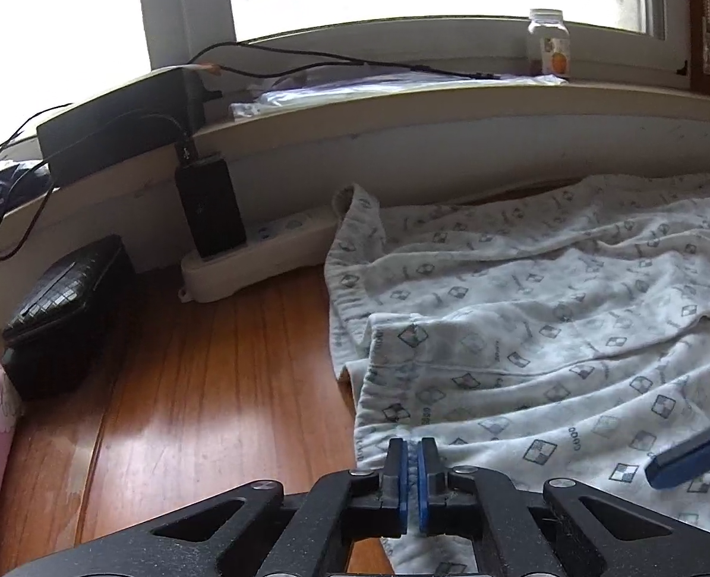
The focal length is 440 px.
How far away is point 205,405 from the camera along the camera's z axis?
22.2 cm

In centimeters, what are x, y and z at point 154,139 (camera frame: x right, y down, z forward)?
(-15.4, -11.6, 30.3)

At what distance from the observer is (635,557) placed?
52mm

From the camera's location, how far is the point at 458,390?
18.8 cm

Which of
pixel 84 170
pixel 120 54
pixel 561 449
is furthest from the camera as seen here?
pixel 120 54

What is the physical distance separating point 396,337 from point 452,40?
401 mm

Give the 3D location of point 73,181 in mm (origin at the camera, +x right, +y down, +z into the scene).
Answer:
(-229, -93, 303)

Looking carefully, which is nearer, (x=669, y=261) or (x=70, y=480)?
(x=70, y=480)

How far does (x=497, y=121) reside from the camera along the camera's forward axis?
15.33 inches

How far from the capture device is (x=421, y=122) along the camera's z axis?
344 millimetres

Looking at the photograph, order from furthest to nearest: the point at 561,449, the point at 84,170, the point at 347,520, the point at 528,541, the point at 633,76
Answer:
the point at 633,76
the point at 84,170
the point at 561,449
the point at 347,520
the point at 528,541

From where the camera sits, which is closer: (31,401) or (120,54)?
(31,401)

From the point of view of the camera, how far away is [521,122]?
395 mm

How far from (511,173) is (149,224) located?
1.129ft

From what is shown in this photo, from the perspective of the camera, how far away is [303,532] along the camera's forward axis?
0.073m

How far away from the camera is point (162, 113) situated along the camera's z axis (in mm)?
299

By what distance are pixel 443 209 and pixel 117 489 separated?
318 millimetres

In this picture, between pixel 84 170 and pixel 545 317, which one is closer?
pixel 545 317

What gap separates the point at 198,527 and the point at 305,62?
437 mm

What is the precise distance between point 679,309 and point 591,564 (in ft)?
0.709

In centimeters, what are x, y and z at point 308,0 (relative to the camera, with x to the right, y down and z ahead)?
(-6.0, -31.8, 41.5)

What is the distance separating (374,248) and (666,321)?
7.81 inches

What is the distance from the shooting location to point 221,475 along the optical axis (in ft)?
0.589
